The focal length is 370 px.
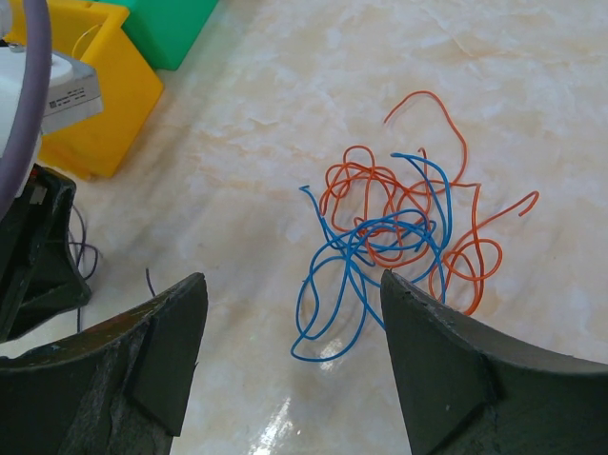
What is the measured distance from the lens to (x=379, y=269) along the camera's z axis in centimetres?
25.2

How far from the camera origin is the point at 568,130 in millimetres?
265

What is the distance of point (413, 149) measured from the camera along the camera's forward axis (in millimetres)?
281

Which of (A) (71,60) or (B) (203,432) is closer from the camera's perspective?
(A) (71,60)

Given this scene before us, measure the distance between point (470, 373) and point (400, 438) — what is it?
0.558ft

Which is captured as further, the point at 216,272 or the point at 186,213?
the point at 186,213

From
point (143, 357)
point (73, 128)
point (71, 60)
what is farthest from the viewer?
point (73, 128)

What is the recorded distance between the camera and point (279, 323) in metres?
0.250

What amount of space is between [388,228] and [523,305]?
9.5 cm

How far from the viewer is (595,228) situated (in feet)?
0.778

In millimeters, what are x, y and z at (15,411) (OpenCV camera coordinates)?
(-39, 25, 50)

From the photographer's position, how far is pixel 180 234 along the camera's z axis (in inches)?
11.40

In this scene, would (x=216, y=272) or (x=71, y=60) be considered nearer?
(x=71, y=60)

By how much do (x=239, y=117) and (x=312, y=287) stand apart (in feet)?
0.534

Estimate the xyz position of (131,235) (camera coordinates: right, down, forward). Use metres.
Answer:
(-0.137, 0.006, 0.297)

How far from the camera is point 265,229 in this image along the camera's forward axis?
0.912 ft

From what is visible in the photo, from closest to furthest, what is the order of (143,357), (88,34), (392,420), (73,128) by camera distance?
(143,357)
(392,420)
(73,128)
(88,34)

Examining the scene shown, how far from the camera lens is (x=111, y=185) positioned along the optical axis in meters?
0.319

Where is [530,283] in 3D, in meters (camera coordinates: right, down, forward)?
(0.142, 0.035, 0.232)

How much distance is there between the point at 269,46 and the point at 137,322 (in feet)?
1.047

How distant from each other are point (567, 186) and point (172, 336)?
0.266 meters

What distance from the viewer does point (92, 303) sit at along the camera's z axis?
0.281m

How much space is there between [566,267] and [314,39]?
27.3 centimetres
